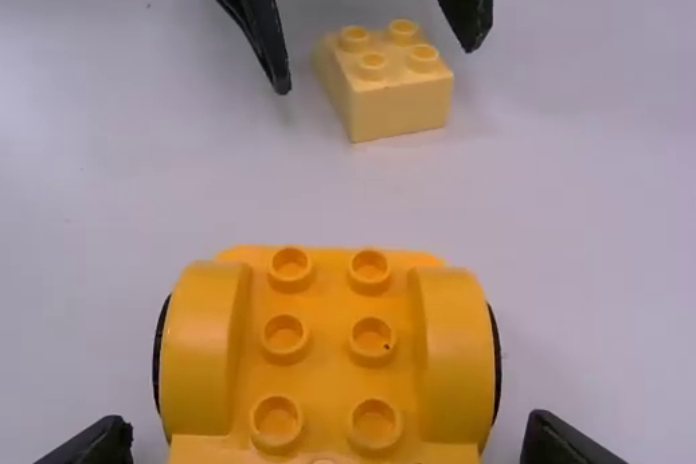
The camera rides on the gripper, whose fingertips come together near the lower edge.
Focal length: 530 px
The gap from the gripper tips to the pale yellow plastic block at (386, 81) is around 10.8 cm.
To point right at the yellow build at (327, 378), I need to shift 0.0 cm left and 1.5 cm up.
